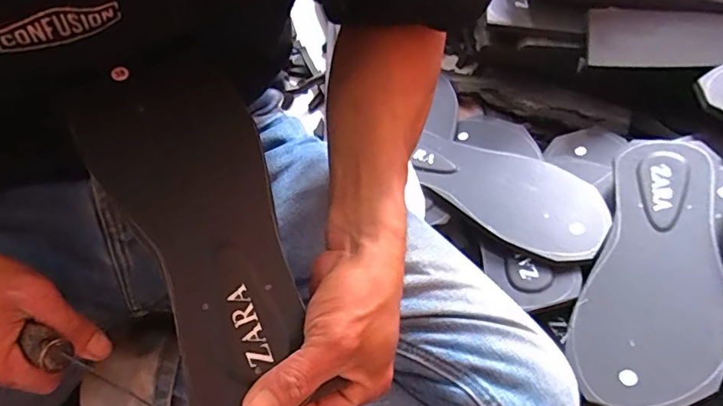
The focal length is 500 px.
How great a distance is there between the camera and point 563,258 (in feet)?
1.454

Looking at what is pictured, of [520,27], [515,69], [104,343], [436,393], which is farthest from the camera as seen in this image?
[515,69]

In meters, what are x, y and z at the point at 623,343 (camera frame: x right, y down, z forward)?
(0.198, 0.108, 0.390)

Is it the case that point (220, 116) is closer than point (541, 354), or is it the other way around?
point (220, 116)

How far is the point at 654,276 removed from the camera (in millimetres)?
418

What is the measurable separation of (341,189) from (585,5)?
0.418 metres

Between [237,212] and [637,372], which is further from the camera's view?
[637,372]

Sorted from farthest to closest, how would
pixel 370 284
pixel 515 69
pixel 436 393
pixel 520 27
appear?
1. pixel 515 69
2. pixel 520 27
3. pixel 436 393
4. pixel 370 284

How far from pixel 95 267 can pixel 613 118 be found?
1.801 feet

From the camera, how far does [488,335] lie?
348mm

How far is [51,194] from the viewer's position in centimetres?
35.1

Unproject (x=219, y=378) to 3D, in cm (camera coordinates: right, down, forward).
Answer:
(-7.5, 9.2, 25.3)

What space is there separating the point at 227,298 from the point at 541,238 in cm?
29.8

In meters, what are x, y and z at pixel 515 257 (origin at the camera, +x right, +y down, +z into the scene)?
(0.137, 0.050, 0.462)

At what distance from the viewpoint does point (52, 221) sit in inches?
13.98

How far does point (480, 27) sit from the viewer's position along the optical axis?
58.8 cm

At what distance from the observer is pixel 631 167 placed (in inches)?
18.96

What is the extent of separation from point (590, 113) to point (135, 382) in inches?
21.61

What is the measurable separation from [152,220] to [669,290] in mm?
388

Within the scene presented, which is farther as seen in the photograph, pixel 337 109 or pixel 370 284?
pixel 337 109

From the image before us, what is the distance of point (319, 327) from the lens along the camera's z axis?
0.847 feet

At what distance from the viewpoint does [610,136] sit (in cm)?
54.8

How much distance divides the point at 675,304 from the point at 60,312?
17.19 inches
